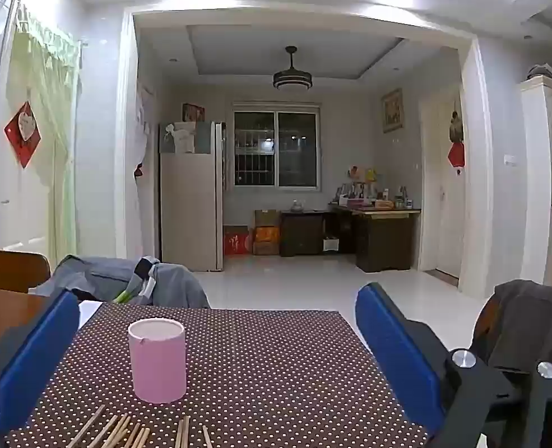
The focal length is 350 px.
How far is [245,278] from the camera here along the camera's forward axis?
3.736 m

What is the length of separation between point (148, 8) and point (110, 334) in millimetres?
2489

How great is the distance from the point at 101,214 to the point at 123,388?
2131 mm

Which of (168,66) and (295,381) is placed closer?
(295,381)

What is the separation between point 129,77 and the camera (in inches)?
88.51

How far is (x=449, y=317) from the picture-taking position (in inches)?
96.42

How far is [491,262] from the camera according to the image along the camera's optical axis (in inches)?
107.78

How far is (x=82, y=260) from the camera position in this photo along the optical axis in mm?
917

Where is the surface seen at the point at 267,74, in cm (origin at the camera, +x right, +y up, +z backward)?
(-8.0, 209.7, -456.5)

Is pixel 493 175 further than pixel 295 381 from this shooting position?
Yes

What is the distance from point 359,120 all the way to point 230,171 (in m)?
2.150

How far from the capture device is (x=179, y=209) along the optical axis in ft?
12.440

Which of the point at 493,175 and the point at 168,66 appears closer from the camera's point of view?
the point at 493,175

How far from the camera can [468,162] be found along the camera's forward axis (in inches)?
114.77

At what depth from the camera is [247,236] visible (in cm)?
497.9

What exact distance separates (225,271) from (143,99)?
208.8cm

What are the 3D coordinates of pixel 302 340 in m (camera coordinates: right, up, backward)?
(0.059, -0.236, -0.680)
